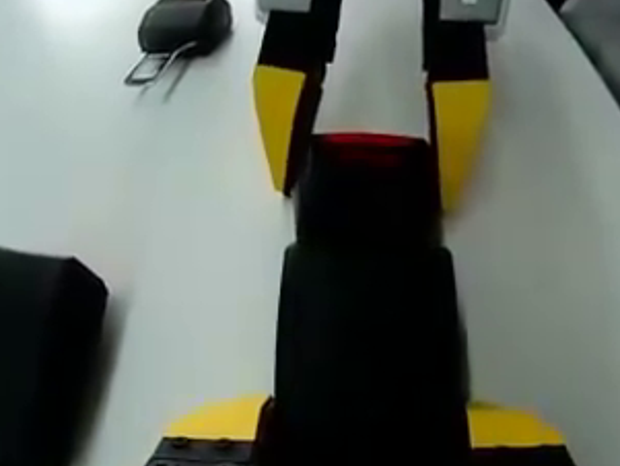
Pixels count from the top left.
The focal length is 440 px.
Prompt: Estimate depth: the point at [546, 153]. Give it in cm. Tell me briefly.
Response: Approximately 17.9 centimeters.

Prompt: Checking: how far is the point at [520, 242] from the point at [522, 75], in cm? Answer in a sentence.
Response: It comes to 11.7 centimeters.

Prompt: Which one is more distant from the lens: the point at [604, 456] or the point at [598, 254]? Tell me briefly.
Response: the point at [598, 254]

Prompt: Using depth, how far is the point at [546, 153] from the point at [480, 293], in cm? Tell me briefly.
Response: Best guess: 8.4 centimeters.

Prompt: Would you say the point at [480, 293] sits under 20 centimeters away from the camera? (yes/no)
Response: Yes

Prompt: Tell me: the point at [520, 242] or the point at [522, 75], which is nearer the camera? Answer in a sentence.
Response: That would be the point at [520, 242].

